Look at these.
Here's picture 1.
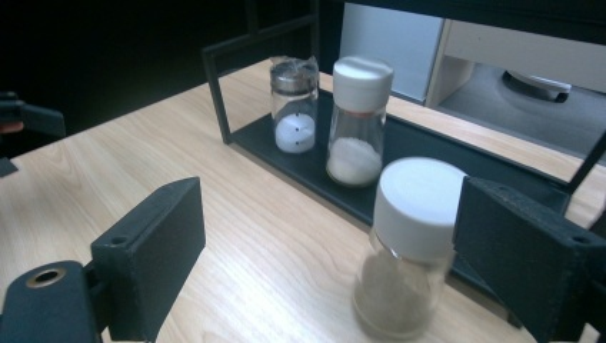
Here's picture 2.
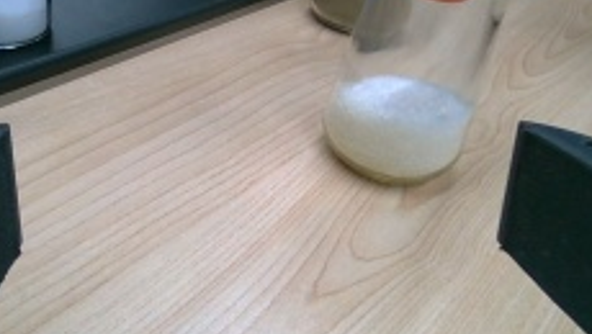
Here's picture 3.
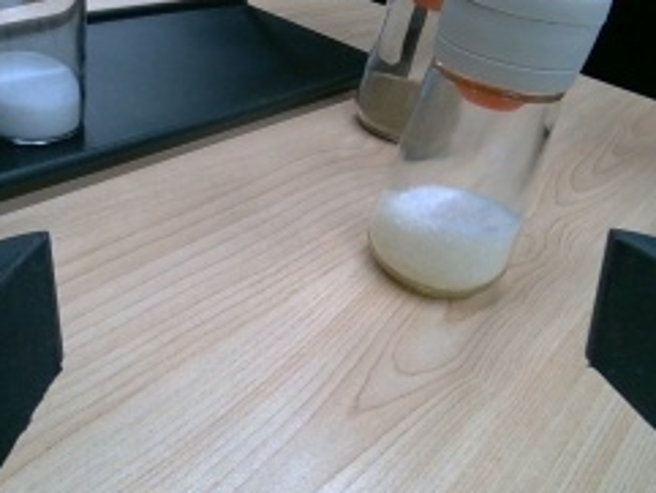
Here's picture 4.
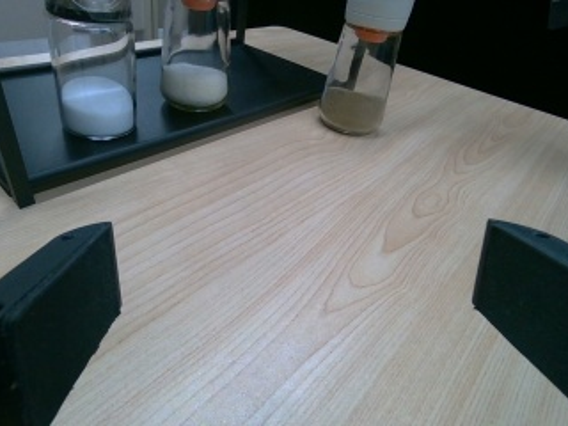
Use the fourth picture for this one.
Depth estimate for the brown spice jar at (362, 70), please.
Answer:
About 36.1 centimeters.
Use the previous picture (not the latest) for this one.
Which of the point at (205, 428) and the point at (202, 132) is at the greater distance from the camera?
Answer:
The farther one is the point at (202, 132).
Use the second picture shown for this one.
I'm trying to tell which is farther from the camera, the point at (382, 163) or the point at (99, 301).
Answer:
The point at (382, 163) is more distant.
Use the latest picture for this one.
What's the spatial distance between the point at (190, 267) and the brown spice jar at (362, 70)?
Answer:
About 25.4 centimeters.
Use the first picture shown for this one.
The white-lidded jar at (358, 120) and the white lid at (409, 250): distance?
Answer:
Somewhere around 15.9 centimeters.
